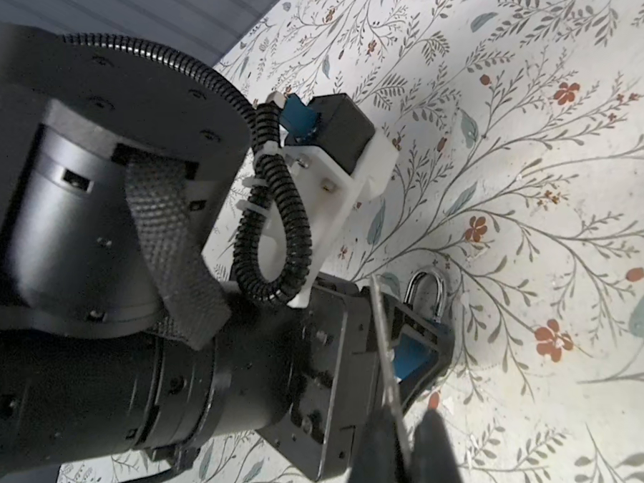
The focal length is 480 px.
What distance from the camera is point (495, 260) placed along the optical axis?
263 millimetres

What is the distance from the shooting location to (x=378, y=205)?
0.359m

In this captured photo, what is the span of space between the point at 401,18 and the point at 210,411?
1.066 feet

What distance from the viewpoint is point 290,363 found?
0.215 meters

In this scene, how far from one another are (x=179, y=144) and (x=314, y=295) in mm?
102

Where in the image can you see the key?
(384,339)

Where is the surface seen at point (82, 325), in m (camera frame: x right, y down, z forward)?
(-0.061, 0.019, 0.144)

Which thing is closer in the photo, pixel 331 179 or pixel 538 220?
pixel 331 179

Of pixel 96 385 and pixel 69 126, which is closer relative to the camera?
pixel 69 126

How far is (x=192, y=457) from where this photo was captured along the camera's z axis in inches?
8.29

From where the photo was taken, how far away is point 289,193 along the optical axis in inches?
7.84

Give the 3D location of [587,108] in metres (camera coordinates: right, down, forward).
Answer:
(0.142, -0.066, 0.233)

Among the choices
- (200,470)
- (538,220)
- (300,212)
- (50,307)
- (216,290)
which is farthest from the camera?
(200,470)

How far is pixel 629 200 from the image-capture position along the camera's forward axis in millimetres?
207

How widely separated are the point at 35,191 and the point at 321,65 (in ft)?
1.285

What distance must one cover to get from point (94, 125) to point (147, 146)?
0.037 feet

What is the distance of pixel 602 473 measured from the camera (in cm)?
19.8

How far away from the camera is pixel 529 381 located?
23.2 cm
